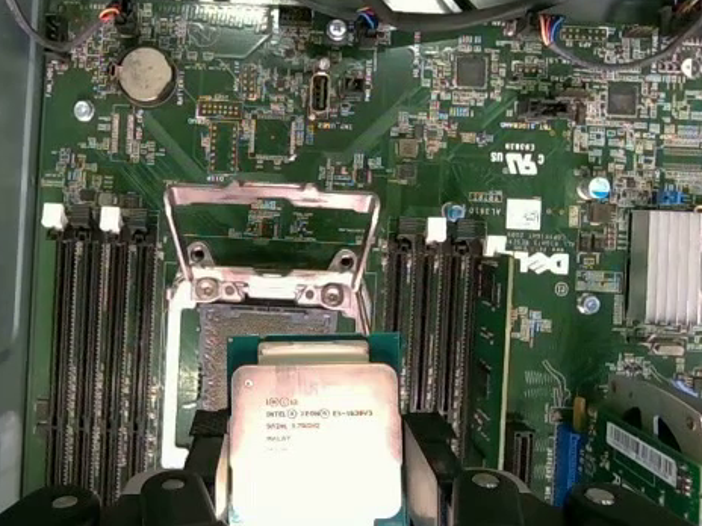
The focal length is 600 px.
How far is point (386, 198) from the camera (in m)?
0.226
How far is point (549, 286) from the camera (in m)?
0.226
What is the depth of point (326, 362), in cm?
15.1
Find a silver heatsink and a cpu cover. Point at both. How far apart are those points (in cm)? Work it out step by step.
Silver heatsink: pixel (690, 268), depth ~ 21.5 cm
Cpu cover: pixel (270, 195), depth ~ 21.9 cm
Offset in the image plane ~ 15.5 cm
Depth offset = 21.9 - 21.5 = 0.4 cm
Distance = sqrt(offset in the image plane**2 + depth offset**2) = sqrt(15.5**2 + 0.4**2) = 15.5 cm
